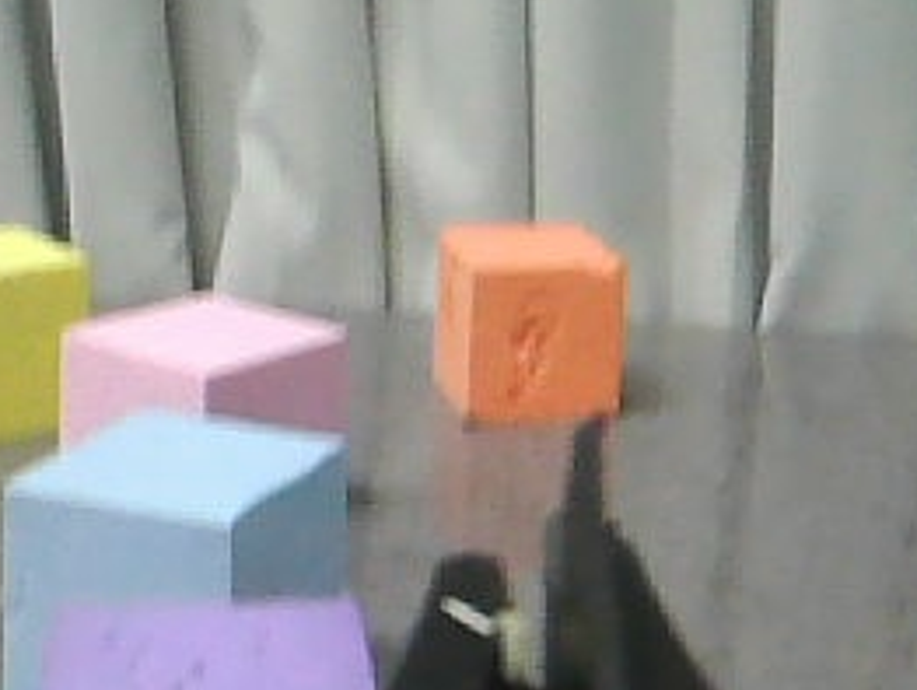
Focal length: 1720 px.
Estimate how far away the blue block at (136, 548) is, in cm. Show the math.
Physical size: about 8.5 cm
Opposite edges: (5, 609), (346, 453)
Apparent size = sqrt((346 - 5)^2 + (609 - 453)^2) = 375 px
Distance = focal length * physical size / apparent size = 1720 * 8.5 / 375 = 39.0 cm
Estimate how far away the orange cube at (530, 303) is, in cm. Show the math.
Physical size: about 7.6 cm
Opposite edges: (530, 225), (530, 422)
Apparent size = 422 - 225 = 197 px
Distance = focal length * physical size / apparent size = 1720 * 7.6 / 197 = 66.4 cm
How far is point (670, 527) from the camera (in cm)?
54.5
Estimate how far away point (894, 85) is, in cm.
76.3
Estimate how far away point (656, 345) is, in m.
0.76
